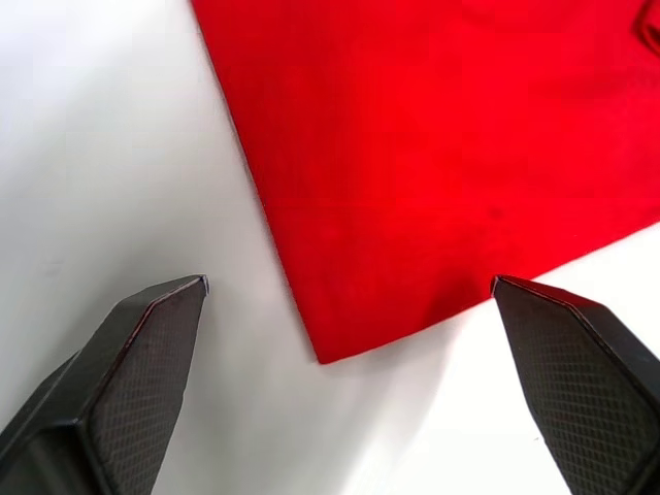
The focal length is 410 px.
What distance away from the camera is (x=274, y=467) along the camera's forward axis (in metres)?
0.095

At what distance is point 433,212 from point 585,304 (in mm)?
48

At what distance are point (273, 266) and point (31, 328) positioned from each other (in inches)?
2.21

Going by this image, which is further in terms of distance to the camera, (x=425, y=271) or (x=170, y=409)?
(x=425, y=271)

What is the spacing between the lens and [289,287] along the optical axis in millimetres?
103

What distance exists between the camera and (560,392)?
0.073m

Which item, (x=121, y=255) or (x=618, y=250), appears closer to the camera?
(x=121, y=255)

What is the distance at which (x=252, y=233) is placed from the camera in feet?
0.341

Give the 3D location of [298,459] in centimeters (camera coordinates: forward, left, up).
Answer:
(9.7, 0.8, -5.2)

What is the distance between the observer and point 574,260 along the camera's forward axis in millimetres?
125

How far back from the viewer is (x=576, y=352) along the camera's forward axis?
6.8 cm

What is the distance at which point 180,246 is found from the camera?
10.0 cm

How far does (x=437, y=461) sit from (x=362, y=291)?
1.95 inches

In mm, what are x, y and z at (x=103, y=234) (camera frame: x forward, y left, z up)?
(97, 55, 3)

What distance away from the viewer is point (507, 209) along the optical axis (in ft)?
0.388

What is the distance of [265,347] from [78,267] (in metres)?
0.048

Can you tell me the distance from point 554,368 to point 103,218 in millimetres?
104

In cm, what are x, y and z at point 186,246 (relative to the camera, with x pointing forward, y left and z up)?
(10.0, 3.6, 0.0)

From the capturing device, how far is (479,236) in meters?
0.114

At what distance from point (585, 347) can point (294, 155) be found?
79 millimetres
